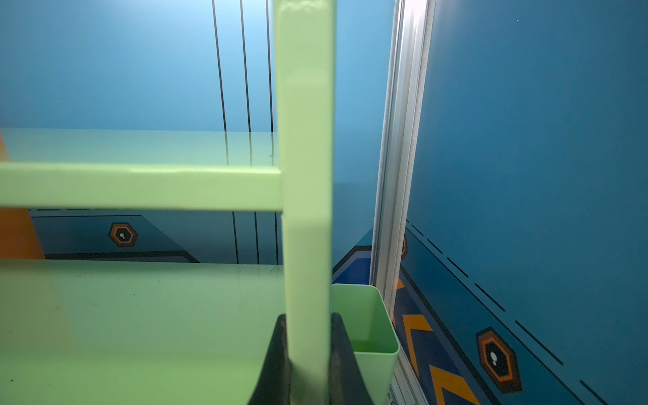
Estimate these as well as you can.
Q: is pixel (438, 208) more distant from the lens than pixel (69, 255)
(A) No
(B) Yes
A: A
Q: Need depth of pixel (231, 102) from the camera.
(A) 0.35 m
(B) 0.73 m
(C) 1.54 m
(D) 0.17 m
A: A
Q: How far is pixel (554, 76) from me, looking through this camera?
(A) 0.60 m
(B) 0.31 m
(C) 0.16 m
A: C
